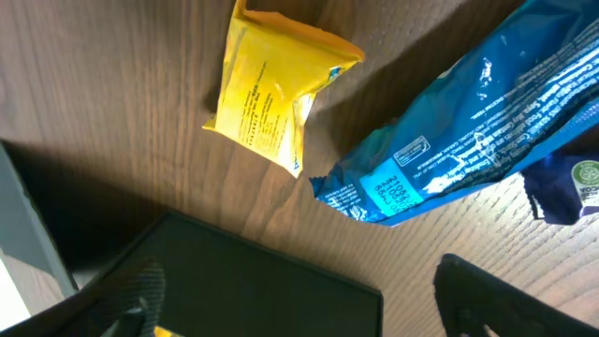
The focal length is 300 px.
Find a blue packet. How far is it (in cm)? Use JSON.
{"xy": [508, 106], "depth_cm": 10.4}
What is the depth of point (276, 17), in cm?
13.0
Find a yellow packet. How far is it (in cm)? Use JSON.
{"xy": [287, 57], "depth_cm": 12.4}
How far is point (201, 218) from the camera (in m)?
0.237
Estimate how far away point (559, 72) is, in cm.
9.5
